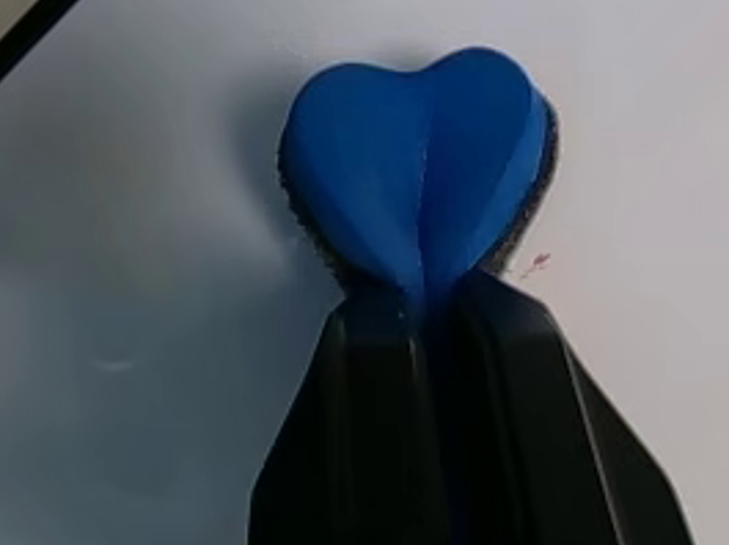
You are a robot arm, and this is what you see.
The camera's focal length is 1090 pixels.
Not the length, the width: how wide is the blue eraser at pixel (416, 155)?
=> Roughly 3.7 cm.
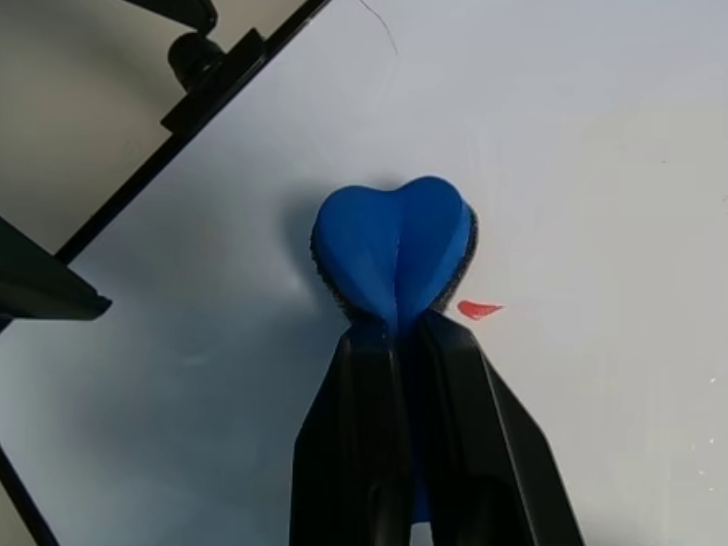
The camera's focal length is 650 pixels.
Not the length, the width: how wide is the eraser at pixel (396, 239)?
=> Roughly 3.3 cm.
